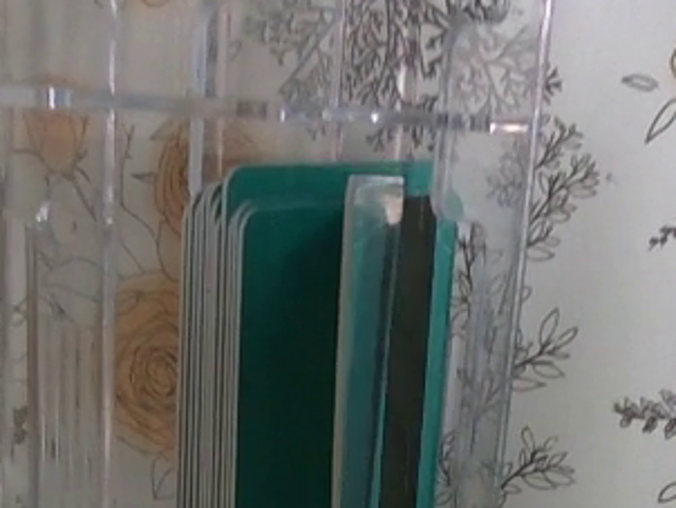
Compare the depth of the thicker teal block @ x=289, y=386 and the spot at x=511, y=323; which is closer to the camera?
the thicker teal block @ x=289, y=386

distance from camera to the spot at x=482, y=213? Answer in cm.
14.9 centimetres

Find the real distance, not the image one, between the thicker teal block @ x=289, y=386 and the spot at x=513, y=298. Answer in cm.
5.3 centimetres

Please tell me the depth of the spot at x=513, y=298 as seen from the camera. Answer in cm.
14.8 centimetres

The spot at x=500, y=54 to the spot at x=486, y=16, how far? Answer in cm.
0.7 centimetres

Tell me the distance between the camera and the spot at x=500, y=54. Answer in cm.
14.5 centimetres

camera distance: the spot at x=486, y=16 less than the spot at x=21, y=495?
yes

